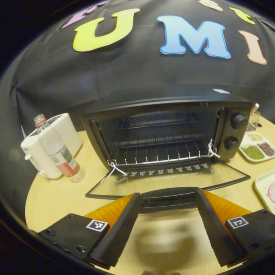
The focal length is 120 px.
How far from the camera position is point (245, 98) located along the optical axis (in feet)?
1.379

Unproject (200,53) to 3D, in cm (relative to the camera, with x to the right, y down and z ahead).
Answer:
(23.7, -42.2, 35.5)

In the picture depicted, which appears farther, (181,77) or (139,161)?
(181,77)

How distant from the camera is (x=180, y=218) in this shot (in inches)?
7.03

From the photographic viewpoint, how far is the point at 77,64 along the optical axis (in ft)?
1.360

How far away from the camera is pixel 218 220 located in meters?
0.056

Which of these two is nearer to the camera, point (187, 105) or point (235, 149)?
point (187, 105)

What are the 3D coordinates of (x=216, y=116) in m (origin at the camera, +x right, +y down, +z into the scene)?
(0.157, -0.051, 0.207)

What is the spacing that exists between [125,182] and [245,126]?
322 mm

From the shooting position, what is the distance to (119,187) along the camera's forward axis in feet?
0.944

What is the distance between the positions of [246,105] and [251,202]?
0.813 ft

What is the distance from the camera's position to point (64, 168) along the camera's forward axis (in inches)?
11.68

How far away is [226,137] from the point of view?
8.40 inches

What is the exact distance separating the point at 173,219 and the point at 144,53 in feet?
2.021

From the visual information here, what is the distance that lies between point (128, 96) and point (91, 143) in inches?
5.67

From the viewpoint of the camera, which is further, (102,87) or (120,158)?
(102,87)

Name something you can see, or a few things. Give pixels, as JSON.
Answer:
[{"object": "wooden table", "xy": [50, 198]}, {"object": "plastic bottle", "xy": [55, 151]}, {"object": "door handle", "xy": [168, 198]}, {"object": "black electric oven", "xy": [164, 133]}]

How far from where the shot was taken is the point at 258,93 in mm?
383
